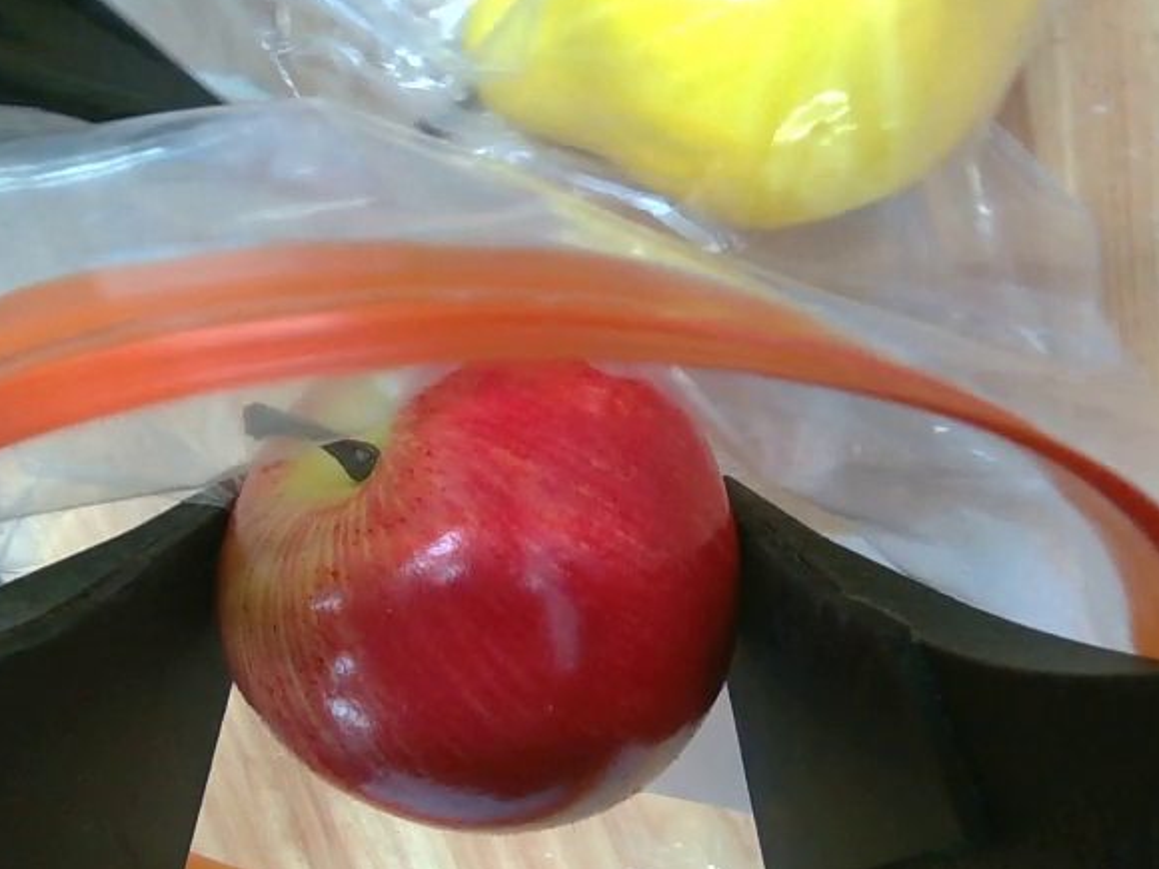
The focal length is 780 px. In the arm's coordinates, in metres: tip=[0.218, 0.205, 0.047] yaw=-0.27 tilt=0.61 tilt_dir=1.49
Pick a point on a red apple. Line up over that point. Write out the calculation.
Red apple: at (482, 632)
Going straight down, the gripper lands at: (486, 498)
Gap right in the image ~ 0.009 m
Gap up in the image ~ 0.005 m (measured in the arm's xy plane; from this camera angle, the point appears below the landing spot)
Image right, in the arm's axes = (cos(yaw), sin(yaw)) = (cos(-0.27), sin(-0.27)) = (0.964, -0.267)
Image up, in the arm's axes = (-sin(yaw), cos(yaw)) = (0.267, 0.964)
Move = gap right * image right + gap up * image up = 0.009 * (0.964, -0.267) + 0.005 * (0.267, 0.964) = (0.010, 0.002) m
Goal = tip + move = (0.218, 0.205) + (0.010, 0.002) = (0.228, 0.207) m
Length of the move = sqrt(0.010**2 + 0.002**2) = 0.010 m
Lined up to begin with (within 0.02 m)? 0.010 < 0.02, so yes
